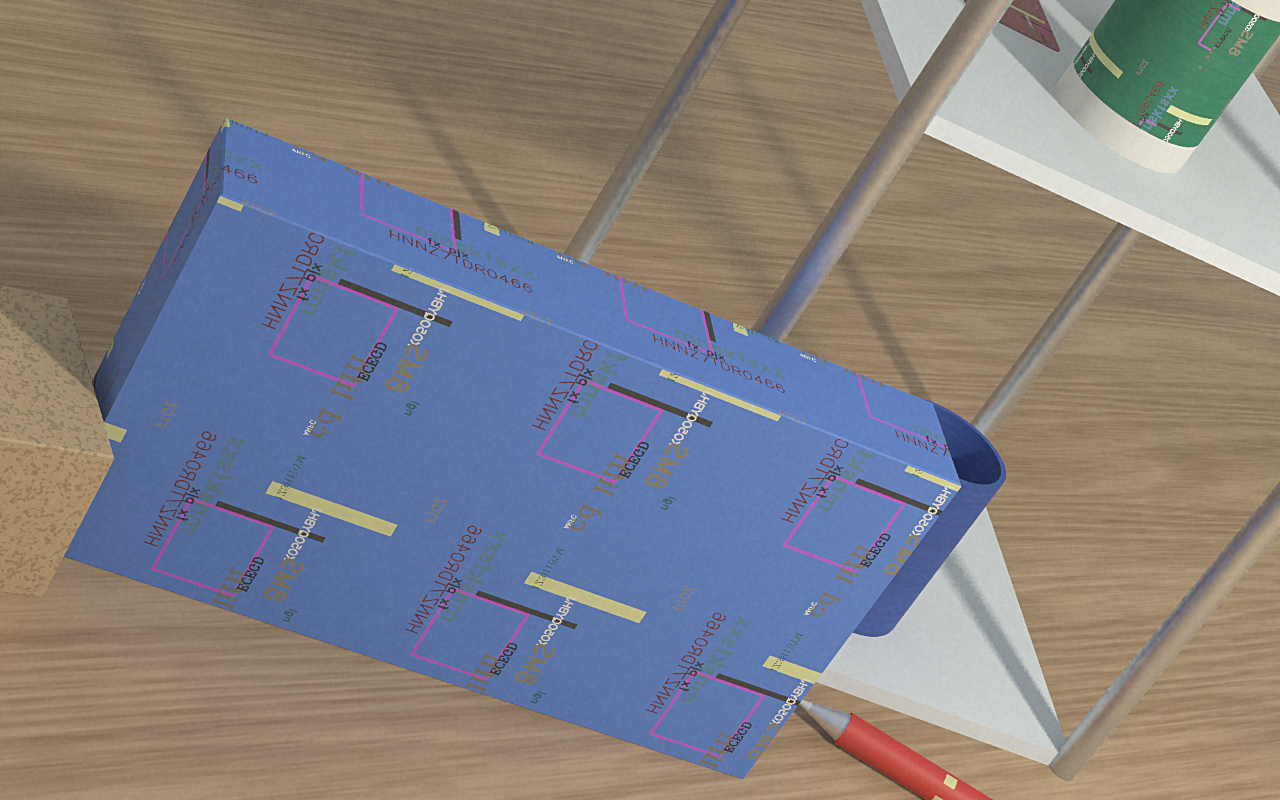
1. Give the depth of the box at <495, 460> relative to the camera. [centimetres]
about 99.7 cm
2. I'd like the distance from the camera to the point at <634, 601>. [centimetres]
about 104.8 cm
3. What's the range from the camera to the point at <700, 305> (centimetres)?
about 146.4 cm
